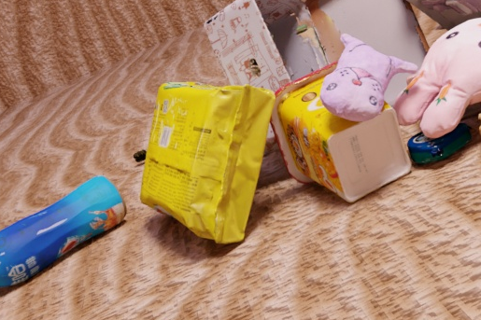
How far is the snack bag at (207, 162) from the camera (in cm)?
91.9
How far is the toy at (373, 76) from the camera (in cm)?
81.1
